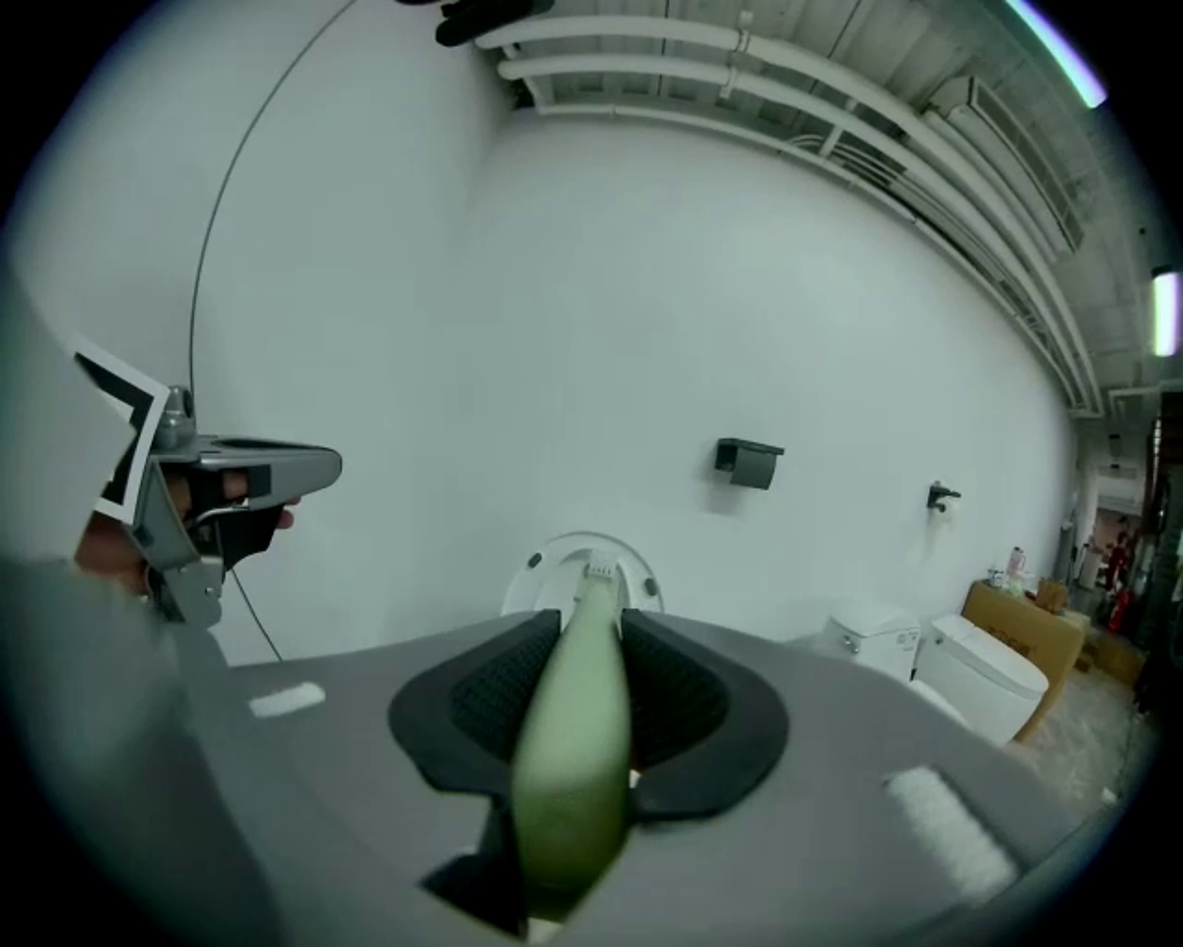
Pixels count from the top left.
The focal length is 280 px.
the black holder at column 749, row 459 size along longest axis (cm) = 19
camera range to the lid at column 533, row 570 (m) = 0.59
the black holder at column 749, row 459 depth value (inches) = 28
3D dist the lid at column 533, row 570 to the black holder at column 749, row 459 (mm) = 641
